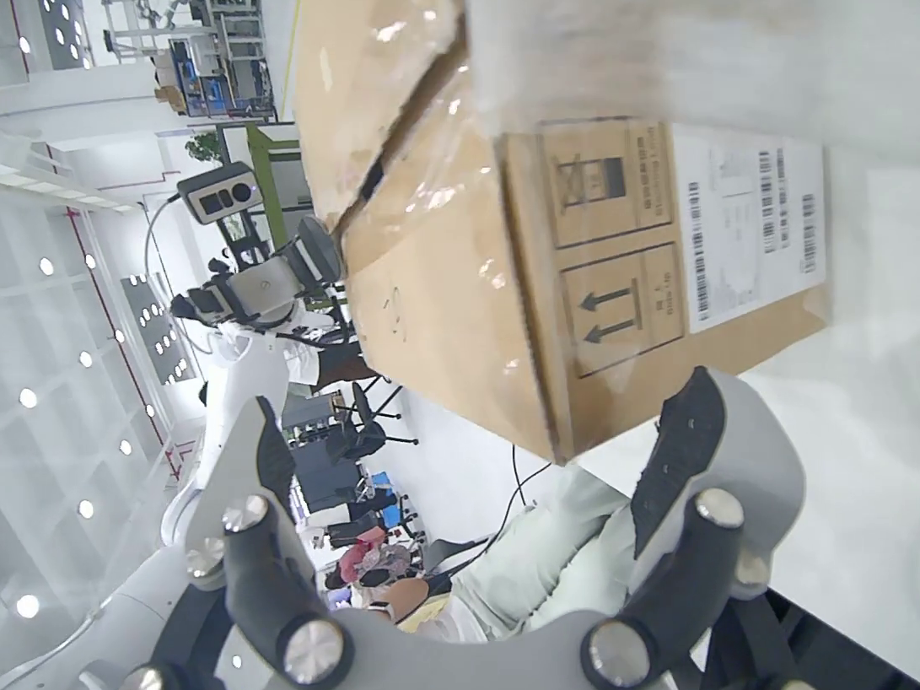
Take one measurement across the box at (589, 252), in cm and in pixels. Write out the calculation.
True size ≈ 10.2 cm
Opposite edges: (541, 454), (622, 117)
Size in the image = √((622 - 541)² + (454 - 117)²) = 347 px
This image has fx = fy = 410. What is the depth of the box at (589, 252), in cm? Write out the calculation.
Distance = focal length × true size / size in the image = 410 × 10.2 / 347 = 12.1 cm
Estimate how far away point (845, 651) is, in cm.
48.0
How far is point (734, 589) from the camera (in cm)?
7.1
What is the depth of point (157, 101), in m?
4.480
